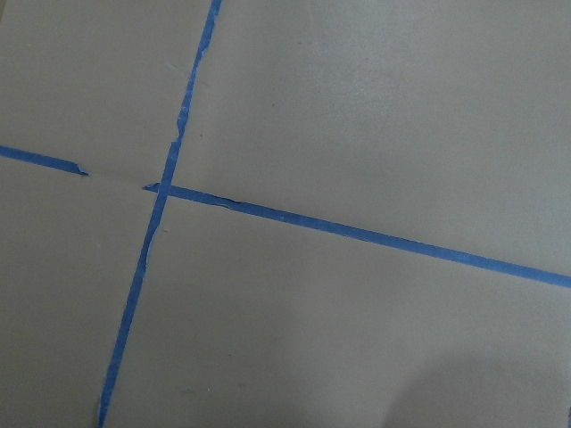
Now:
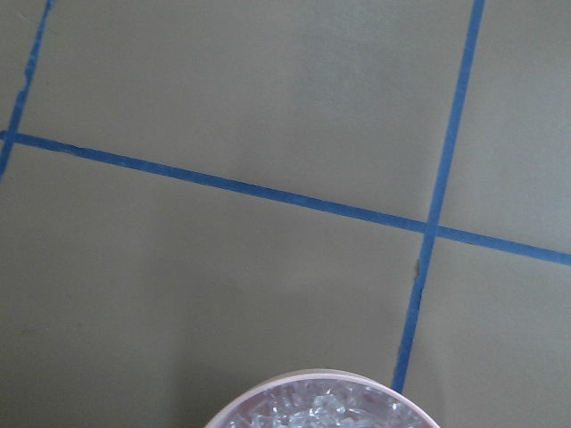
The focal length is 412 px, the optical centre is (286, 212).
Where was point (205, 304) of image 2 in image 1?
[370, 363]
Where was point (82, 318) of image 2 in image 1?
[243, 378]
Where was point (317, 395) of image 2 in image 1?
out of view
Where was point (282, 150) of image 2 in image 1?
[443, 205]
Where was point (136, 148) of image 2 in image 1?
[294, 202]
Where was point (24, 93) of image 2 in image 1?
[177, 144]
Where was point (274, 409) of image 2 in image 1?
out of view
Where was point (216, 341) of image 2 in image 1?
[382, 401]
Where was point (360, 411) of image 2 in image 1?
out of view
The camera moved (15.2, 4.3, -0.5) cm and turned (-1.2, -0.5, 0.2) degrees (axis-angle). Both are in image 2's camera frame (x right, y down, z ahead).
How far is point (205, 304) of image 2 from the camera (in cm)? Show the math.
Match in image 1: (370, 363)
Lens distortion: small
With the camera's turn undone = (370, 363) rotated by (1.2, 0.5, -0.2) degrees = (374, 353)
Disparity in x = 374 - 205 = 169 px
Pixels from centre = 374 - 286 = 88 px
Depth = (focal length * move right - pixels from centre * move ahead) / disparity = (412 * 15.2 - 88 * (-0.5)) / 169 = (6262.4 - (-44)) / 169 = 6306.4 / 169 = 37.3 cm
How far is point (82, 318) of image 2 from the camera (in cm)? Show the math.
Match in image 1: (243, 378)
Lens distortion: small
With the camera's turn undone = (243, 378) rotated by (1.2, 0.5, -0.2) degrees = (248, 368)
Disparity in x = 248 - 82 = 166 px
Pixels from centre = 248 - 286 = -38 px
Depth = (focal length * move right - pixels from centre * move ahead) / disparity = (412 * 15.2 - (-38) * (-0.5)) / 166 = (6262.4 - 19) / 166 = 6243.4 / 166 = 37.6 cm
